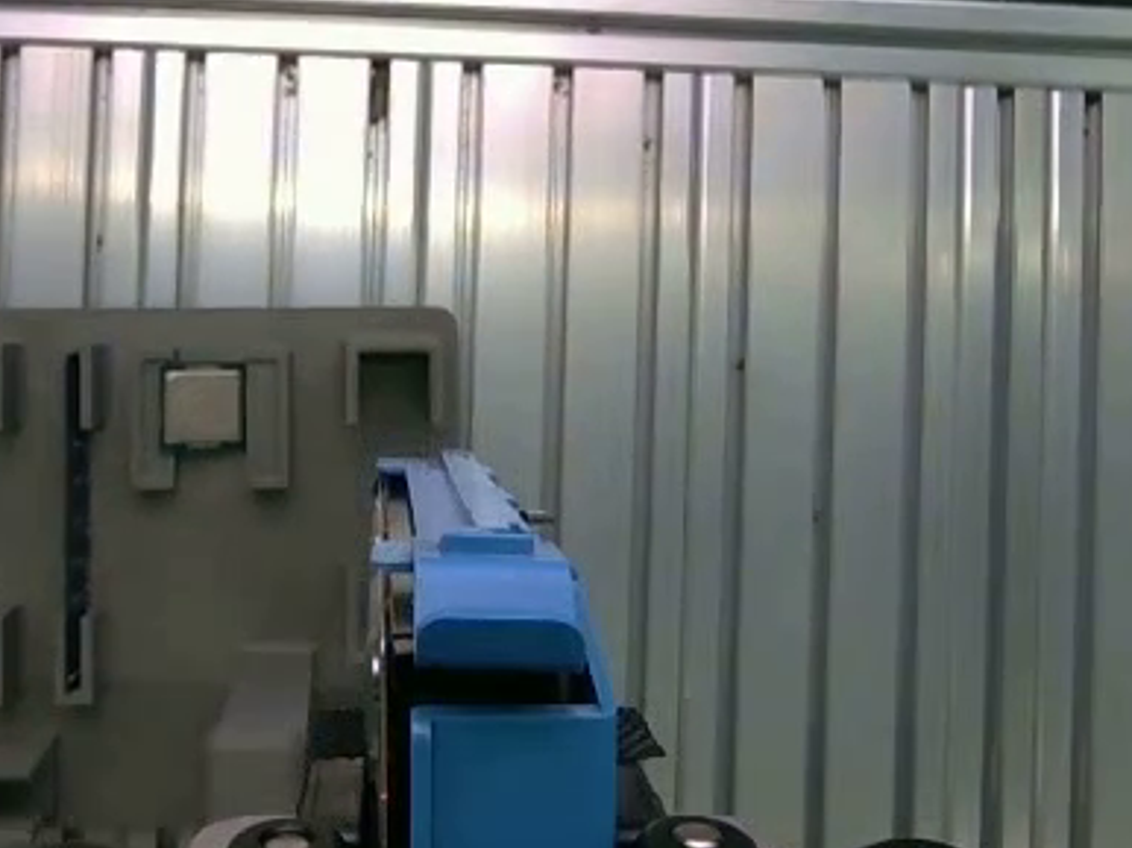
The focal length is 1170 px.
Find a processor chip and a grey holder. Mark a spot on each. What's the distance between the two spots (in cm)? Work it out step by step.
Processor chip: at (197, 406), depth: about 48.1 cm
Grey holder: at (51, 564), depth: about 48.5 cm
Offset across the image: about 9.1 cm
Depth offset = 48.5 - 48.1 = 0.4 cm
Distance = sqrt(offset across the image^2 + depth offset^2) = sqrt(9.1^2 + 0.4^2) = 9.1 cm
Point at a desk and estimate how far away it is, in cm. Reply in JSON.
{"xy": [931, 476], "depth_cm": 51.1}
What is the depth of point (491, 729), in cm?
11.5
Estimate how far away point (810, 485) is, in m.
0.509
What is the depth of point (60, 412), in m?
0.487
